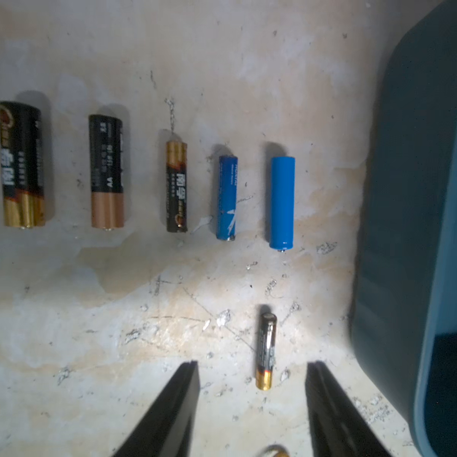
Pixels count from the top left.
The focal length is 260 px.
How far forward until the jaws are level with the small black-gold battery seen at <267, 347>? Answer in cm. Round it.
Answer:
I'd say 4 cm.
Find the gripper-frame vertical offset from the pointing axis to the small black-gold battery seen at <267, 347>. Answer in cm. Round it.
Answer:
You'd move 4 cm down.
